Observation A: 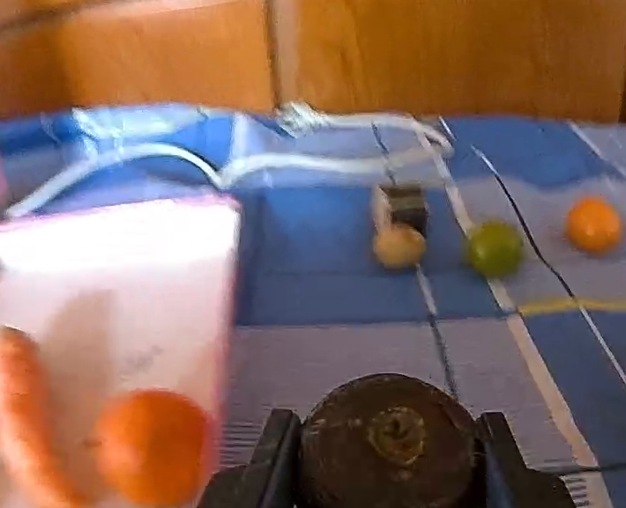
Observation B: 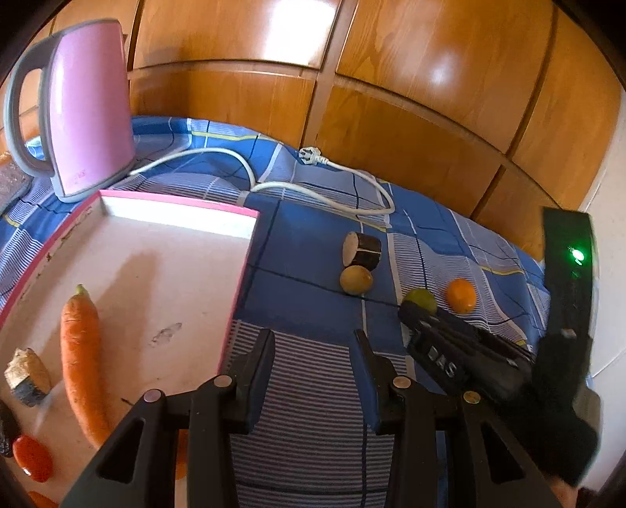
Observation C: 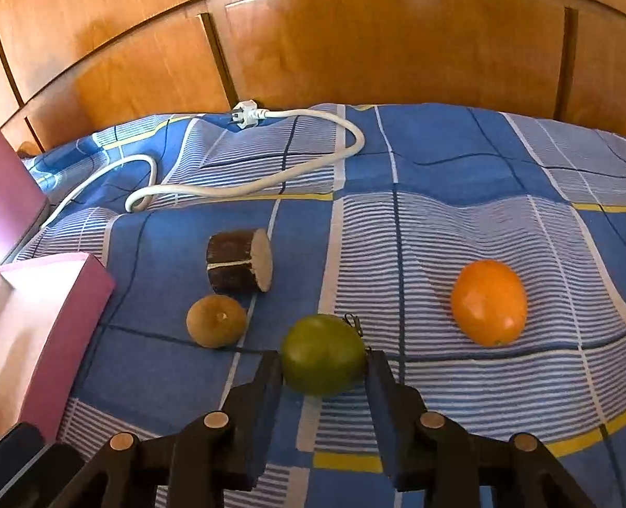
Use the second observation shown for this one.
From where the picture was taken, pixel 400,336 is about 19 centimeters away.
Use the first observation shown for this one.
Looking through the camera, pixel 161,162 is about 46 centimeters away.
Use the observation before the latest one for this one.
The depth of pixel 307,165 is 35 centimeters.
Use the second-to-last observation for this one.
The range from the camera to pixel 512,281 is 29 centimeters.
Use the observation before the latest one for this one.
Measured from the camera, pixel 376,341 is 18 centimeters away.
